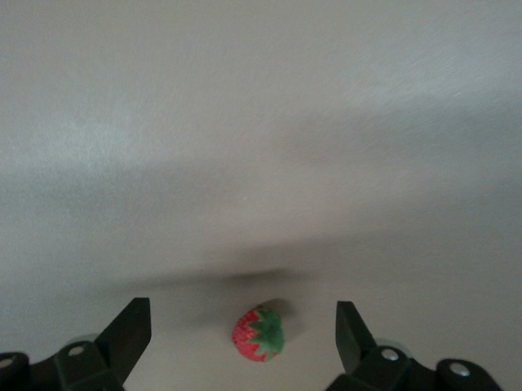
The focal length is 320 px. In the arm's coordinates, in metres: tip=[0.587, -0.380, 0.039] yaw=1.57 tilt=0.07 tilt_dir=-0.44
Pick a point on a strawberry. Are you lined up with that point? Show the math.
Strawberry: pixel (258, 337)
Where the gripper would land: (249, 283)
Gap right in the image: about 0.006 m
Gap up in the image: about -0.027 m
Image right, in the arm's axes = (cos(yaw), sin(yaw)) = (cos(1.57), sin(1.57)) = (0.001, 1.000)
Image up, in the arm's axes = (-sin(yaw), cos(yaw)) = (-1.000, 0.001)
Move = gap right * image right + gap up * image up = 0.006 * (0.001, 1.000) + (-0.027) * (-1.000, 0.001) = (0.027, 0.006) m
New position = tip + move = (0.587, -0.380) + (0.027, 0.006) = (0.614, -0.374) m
Distance to move = sqrt(0.027^2 + 0.006^2) = 0.028 m
Lined up (within 0.02 m)? 0.028 >= 0.02, so no
